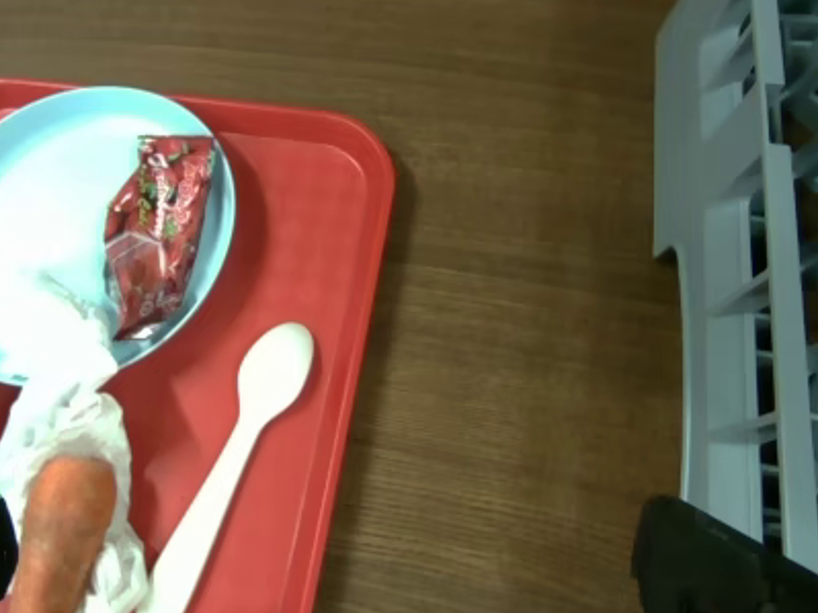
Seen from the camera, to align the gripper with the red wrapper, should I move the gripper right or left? Left
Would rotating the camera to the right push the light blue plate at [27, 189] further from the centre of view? Yes
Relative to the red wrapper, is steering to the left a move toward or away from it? Toward
